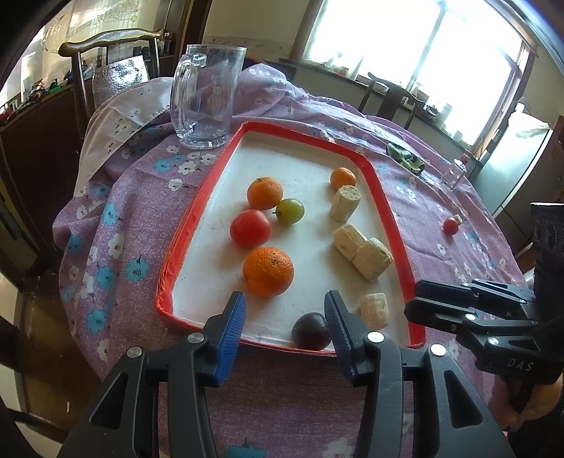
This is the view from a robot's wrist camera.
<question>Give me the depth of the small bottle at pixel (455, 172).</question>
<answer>Its depth is about 47.2 centimeters.</answer>
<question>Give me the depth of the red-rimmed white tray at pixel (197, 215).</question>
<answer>Its depth is about 17.6 centimeters.</answer>
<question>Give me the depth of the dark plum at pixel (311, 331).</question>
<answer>Its depth is about 13.5 centimeters.</answer>
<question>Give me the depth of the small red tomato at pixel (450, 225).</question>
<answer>Its depth is about 31.1 centimeters.</answer>
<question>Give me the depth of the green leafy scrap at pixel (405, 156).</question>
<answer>Its depth is about 45.7 centimeters.</answer>
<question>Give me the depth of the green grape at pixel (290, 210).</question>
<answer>Its depth is about 20.5 centimeters.</answer>
